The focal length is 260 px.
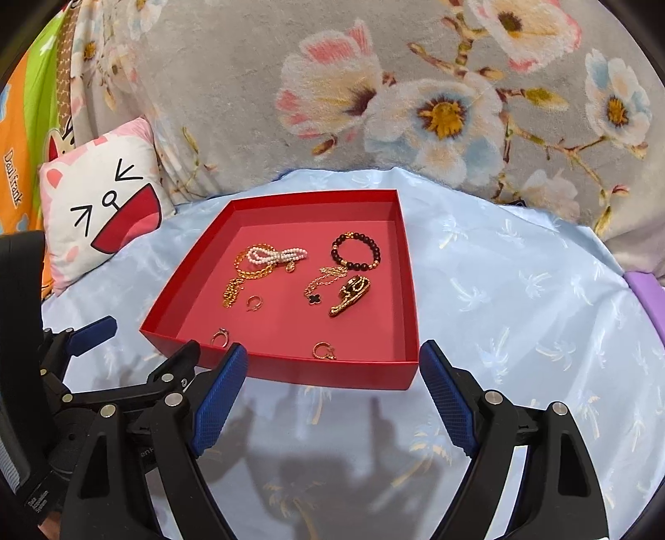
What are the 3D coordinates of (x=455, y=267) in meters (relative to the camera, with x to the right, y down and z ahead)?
(0.139, -0.014, 0.272)

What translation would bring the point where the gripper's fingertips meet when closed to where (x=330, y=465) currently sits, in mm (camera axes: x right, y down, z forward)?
(-4, 92, 14)

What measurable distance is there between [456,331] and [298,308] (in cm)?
15.6

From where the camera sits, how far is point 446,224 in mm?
306

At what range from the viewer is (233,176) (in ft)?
1.552

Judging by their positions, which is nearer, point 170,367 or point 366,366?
point 170,367

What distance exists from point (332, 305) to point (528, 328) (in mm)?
204

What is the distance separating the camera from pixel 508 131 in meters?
0.263

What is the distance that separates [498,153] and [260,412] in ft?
1.451

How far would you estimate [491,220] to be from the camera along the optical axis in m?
0.303

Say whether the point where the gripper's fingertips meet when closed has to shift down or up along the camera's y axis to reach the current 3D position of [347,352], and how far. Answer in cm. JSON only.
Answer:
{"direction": "down", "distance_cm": 2.7}

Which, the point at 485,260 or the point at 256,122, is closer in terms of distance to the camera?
the point at 485,260

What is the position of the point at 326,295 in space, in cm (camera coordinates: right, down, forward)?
(-0.8, 1.7, 26.6)

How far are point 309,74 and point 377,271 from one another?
30.4 centimetres

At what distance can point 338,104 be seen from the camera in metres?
0.321

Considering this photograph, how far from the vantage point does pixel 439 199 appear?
0.330 meters

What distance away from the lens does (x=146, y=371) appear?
8.03 inches

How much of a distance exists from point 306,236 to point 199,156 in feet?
1.123

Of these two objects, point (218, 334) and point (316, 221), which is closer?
point (218, 334)

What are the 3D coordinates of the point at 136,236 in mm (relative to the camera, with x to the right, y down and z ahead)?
(-424, -91, 426)

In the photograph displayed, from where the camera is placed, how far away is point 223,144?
16.51 inches

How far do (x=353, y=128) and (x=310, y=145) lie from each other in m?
0.084

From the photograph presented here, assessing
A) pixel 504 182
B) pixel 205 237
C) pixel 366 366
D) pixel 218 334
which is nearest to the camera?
pixel 366 366

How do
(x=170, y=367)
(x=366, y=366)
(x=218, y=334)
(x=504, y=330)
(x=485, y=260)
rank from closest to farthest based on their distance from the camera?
(x=170, y=367), (x=366, y=366), (x=504, y=330), (x=218, y=334), (x=485, y=260)

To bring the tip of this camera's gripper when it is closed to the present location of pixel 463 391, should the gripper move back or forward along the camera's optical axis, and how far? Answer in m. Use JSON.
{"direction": "back", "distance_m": 0.059}

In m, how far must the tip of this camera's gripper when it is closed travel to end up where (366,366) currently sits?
0.041

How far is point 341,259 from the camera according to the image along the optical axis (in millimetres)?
294
